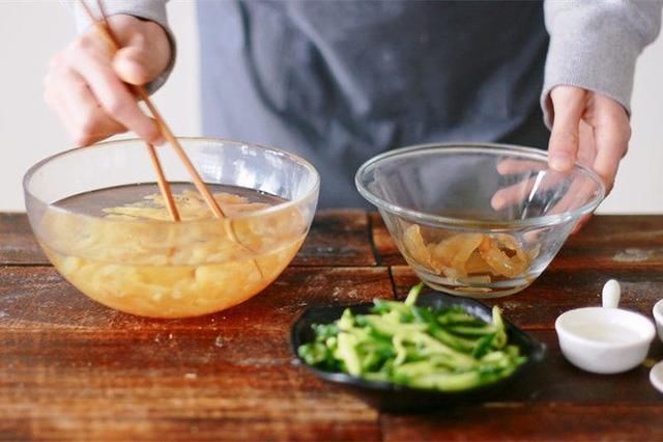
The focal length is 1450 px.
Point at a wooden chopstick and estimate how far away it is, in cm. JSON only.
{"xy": [163, 184], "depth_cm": 108.7}
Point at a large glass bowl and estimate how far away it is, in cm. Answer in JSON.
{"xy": [161, 242], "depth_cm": 102.6}
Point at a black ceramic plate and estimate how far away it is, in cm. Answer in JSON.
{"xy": [408, 393], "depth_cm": 93.0}
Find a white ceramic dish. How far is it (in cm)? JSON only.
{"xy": [605, 335], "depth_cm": 104.5}
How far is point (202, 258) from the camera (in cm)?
103.7
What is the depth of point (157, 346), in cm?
103.9
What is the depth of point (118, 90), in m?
1.08
